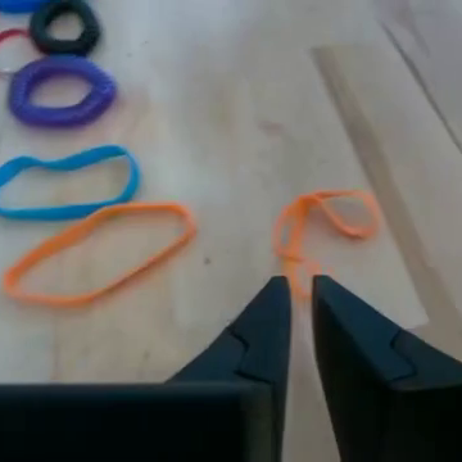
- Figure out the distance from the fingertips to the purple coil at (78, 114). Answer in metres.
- The gap is 0.160 metres.
